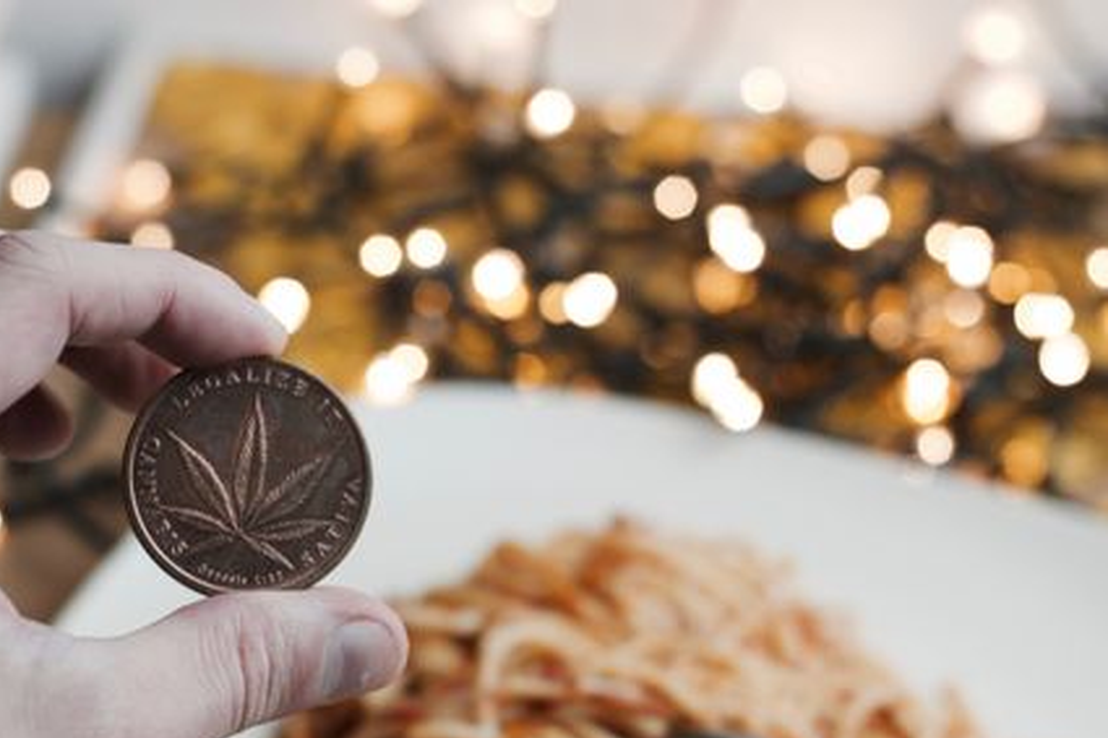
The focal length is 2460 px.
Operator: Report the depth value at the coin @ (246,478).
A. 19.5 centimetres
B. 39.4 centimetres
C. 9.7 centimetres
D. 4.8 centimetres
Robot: B. 39.4 centimetres
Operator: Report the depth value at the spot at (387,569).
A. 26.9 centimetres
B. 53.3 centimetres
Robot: B. 53.3 centimetres
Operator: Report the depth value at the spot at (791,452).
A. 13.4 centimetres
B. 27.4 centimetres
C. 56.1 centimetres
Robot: C. 56.1 centimetres
